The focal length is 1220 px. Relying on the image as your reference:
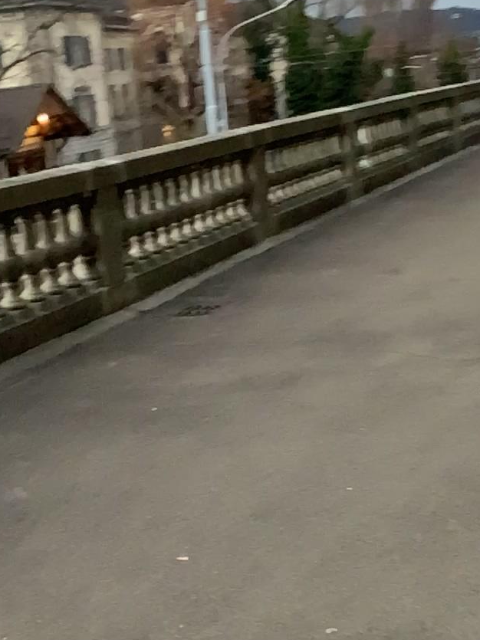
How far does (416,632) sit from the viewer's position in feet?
10.3

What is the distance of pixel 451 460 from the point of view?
4.57m

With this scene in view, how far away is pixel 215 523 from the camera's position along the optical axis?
4.13 meters

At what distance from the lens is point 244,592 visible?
3522 millimetres

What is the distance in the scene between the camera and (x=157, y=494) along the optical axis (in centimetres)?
452
